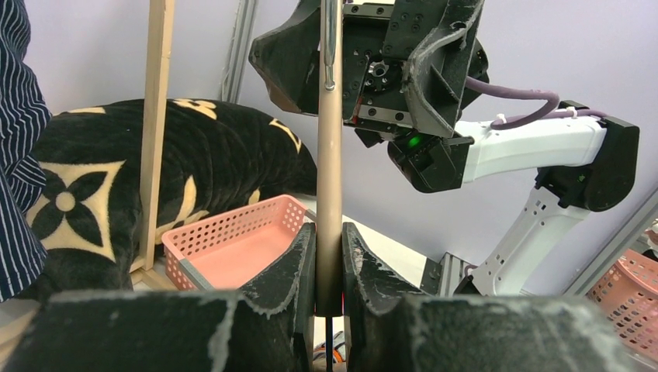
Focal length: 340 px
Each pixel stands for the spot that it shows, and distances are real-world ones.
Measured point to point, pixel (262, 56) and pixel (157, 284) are 0.469 m apart.
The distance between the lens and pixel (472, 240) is 0.865 m.
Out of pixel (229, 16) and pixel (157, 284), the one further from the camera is pixel (229, 16).
